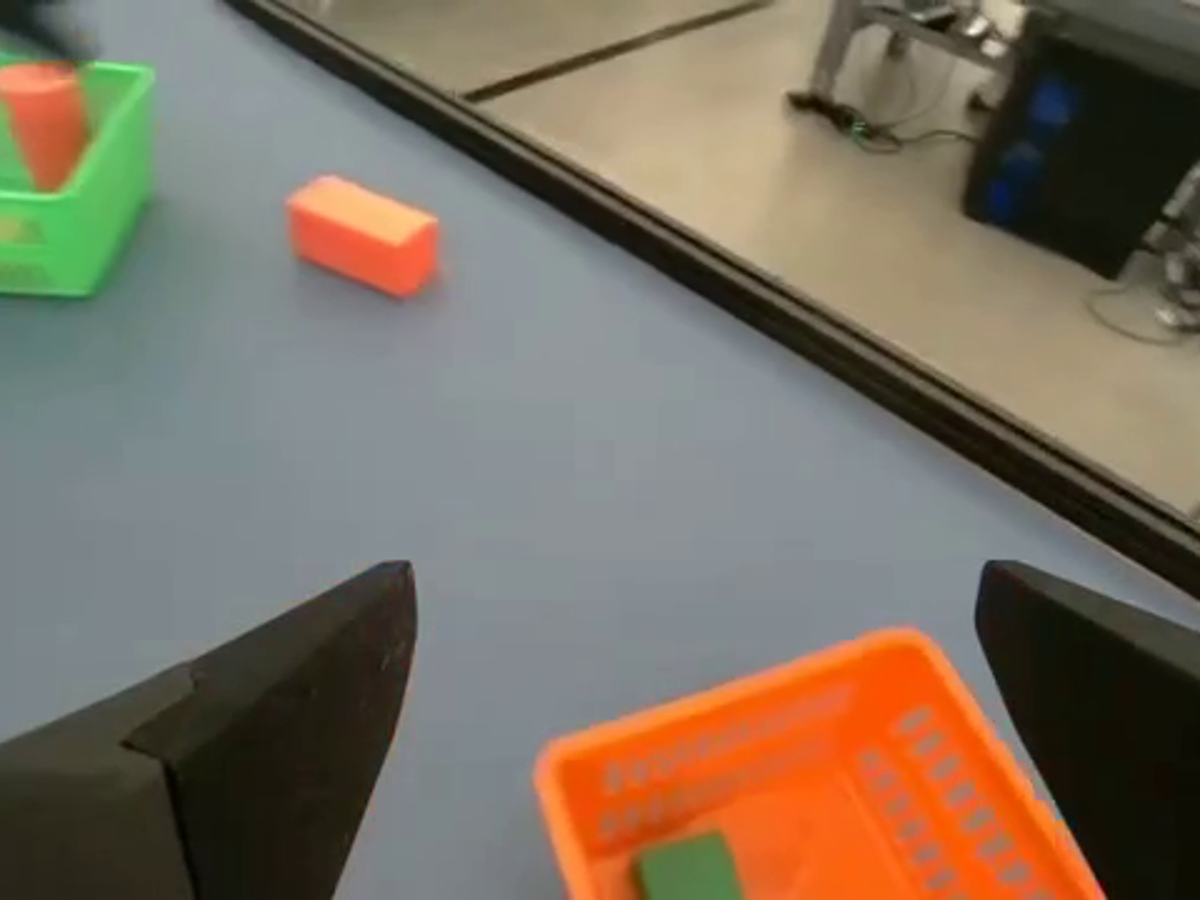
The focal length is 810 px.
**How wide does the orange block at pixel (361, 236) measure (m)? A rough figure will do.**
0.04 m

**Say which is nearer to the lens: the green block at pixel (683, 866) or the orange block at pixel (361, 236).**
The green block

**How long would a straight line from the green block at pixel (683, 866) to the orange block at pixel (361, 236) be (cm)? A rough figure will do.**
28 cm

